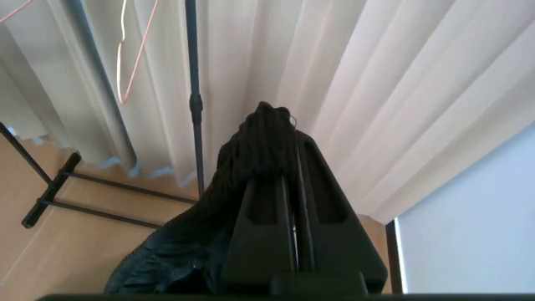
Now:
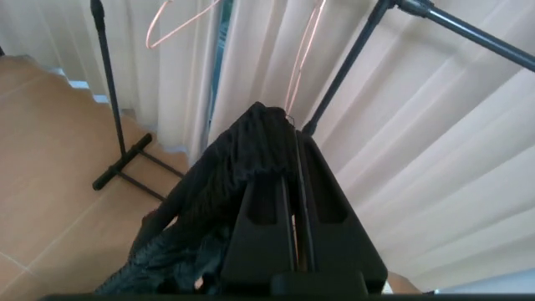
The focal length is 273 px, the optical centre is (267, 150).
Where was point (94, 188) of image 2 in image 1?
[26, 226]
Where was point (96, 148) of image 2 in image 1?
[19, 185]
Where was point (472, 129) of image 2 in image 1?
[357, 55]
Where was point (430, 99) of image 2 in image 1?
[310, 36]
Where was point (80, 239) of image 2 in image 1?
[23, 283]
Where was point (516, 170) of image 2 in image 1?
[410, 84]
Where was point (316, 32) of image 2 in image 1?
out of view
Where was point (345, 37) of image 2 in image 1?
out of view
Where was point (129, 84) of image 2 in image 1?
[29, 107]
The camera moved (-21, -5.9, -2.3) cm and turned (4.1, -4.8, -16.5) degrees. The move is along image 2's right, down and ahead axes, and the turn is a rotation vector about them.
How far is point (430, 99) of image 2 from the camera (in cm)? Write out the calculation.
In image 1: (310, 36)
Lens distortion: small
Corrected for the turn = (310, 36) rotated by (-4.1, 4.8, 16.5) degrees = (360, 76)
Parallax in x = 360 - 430 = -70 px
Pixels from centre = 360 - 267 = 93 px
Depth = (focal length × move right - pixels from centre × move ahead) / parallax = (273 × (-21) - 93 × (-2.3)) / (-70) = (-5733 - (-213.9)) / (-70) = -5519.1 / (-70) = 78.8 cm
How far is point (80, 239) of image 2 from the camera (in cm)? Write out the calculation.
In image 1: (23, 283)
Lens distortion: small
Corrected for the turn = (23, 283) rotated by (-4.1, 4.8, 16.5) degrees = (27, 228)
Parallax in x = 27 - 80 = -53 px
Pixels from centre = 27 - 267 = -240 px
Depth = (focal length × move right - pixels from centre × move ahead) / parallax = (273 × (-21) - (-240) × (-2.3)) / (-53) = (-5733 - 552) / (-53) = -6285 / (-53) = 118.6 cm
